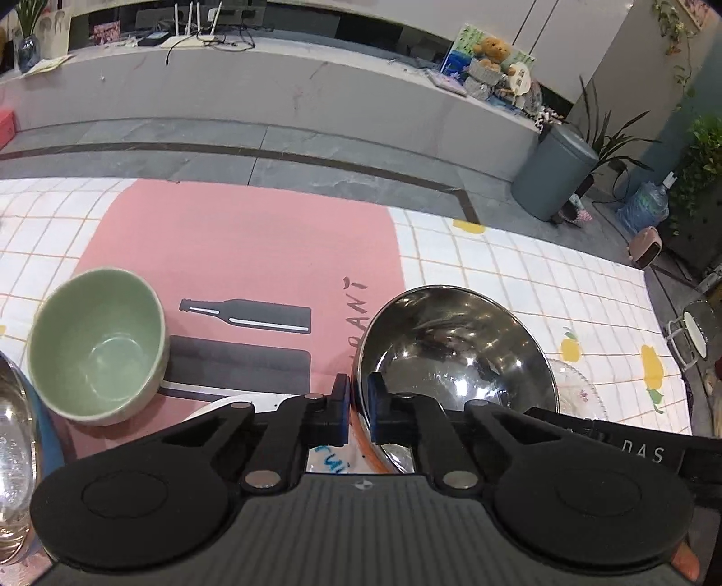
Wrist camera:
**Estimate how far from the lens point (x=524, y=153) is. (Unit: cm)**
132.0 centimetres

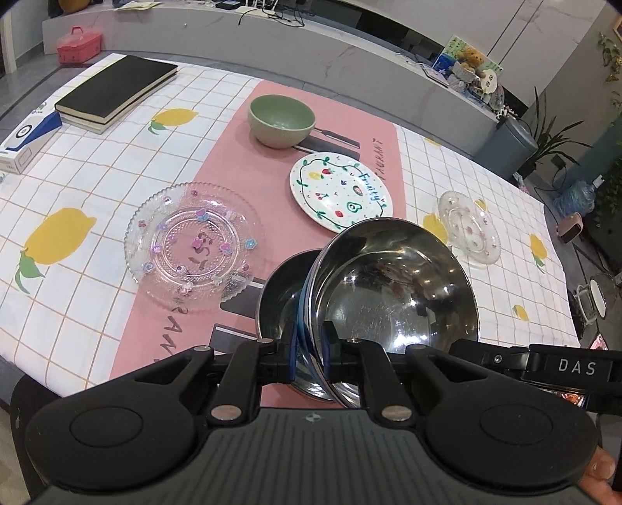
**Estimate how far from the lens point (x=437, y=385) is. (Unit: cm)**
6.8 centimetres

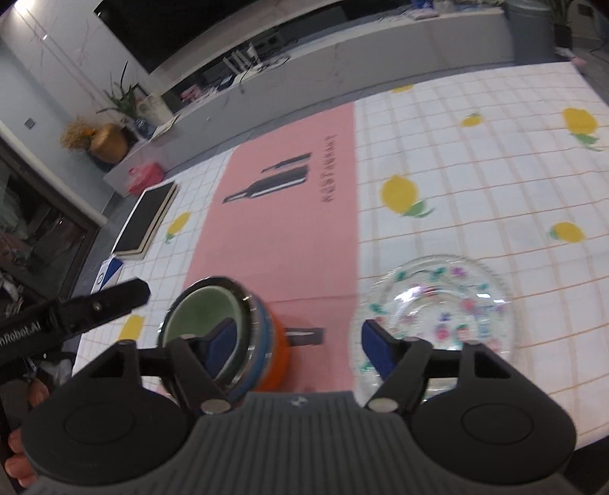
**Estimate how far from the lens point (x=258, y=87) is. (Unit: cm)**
141.8 centimetres

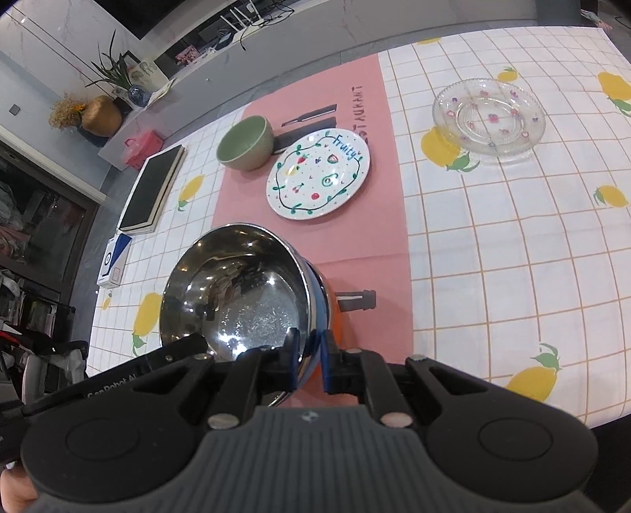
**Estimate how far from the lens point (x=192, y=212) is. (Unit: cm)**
50.2 centimetres

